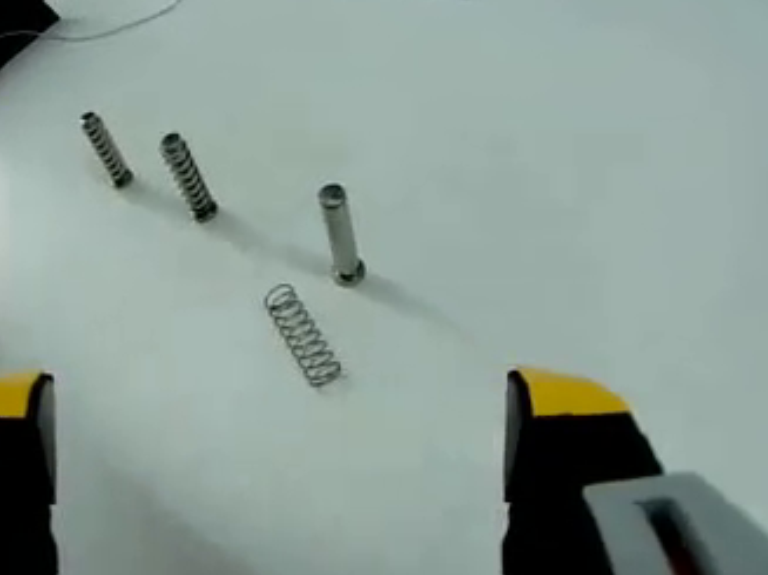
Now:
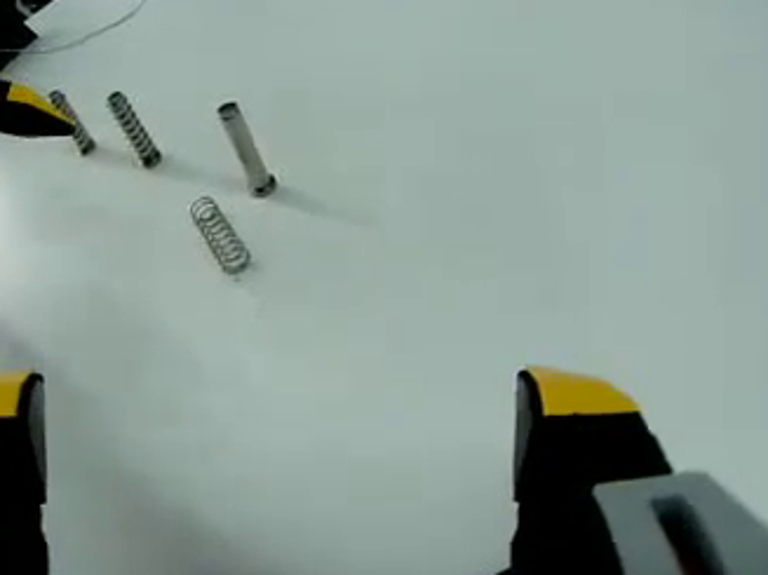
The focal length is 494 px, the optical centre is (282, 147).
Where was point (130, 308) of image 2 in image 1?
[188, 411]
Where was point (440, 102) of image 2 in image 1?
[547, 187]
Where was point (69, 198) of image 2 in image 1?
[101, 243]
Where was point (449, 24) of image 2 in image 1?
[546, 84]
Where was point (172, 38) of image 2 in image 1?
[220, 48]
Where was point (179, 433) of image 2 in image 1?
[257, 569]
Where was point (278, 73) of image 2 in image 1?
[355, 118]
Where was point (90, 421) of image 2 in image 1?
[144, 541]
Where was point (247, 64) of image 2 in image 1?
[316, 98]
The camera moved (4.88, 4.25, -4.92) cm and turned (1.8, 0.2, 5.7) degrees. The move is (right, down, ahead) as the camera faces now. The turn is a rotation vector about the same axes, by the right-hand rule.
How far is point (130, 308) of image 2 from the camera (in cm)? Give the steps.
Same point in image 1: (188, 411)
Lens distortion: too large to triangulate
Estimated depth ≈ 23.9 cm
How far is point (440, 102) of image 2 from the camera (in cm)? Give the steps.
Same point in image 1: (547, 187)
Lens distortion: too large to triangulate
Estimated depth ≈ 29.0 cm
